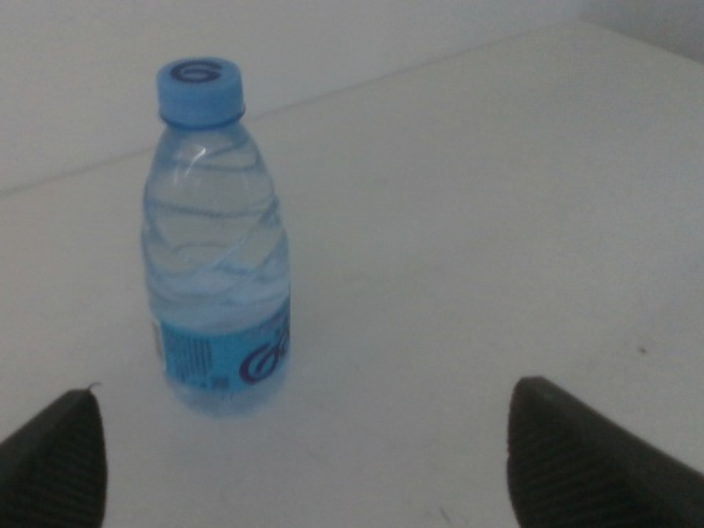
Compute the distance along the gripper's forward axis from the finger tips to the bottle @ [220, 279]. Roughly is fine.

16 cm along the approach axis.

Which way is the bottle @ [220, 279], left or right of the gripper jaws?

Left, I think.

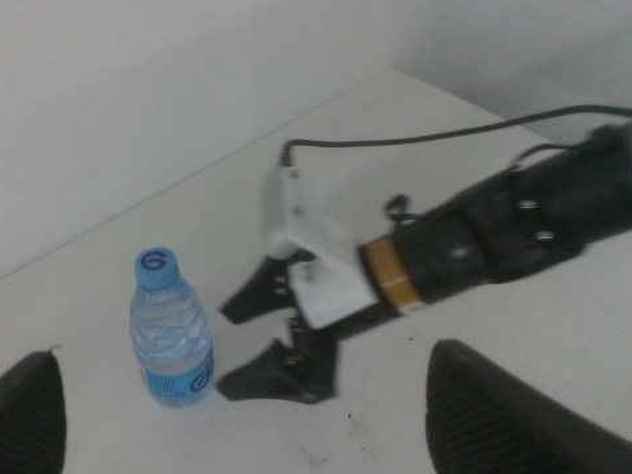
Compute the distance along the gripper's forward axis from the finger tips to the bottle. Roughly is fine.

30 cm along the approach axis.

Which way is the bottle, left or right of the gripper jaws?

Left, I think.

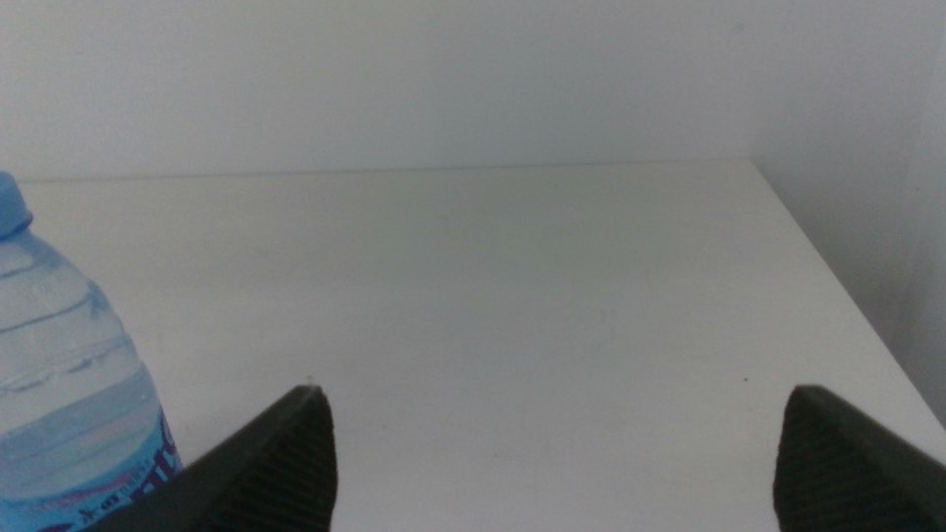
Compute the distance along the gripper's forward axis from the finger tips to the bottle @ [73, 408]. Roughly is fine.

11 cm along the approach axis.

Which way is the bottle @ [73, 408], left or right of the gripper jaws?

Left, I think.

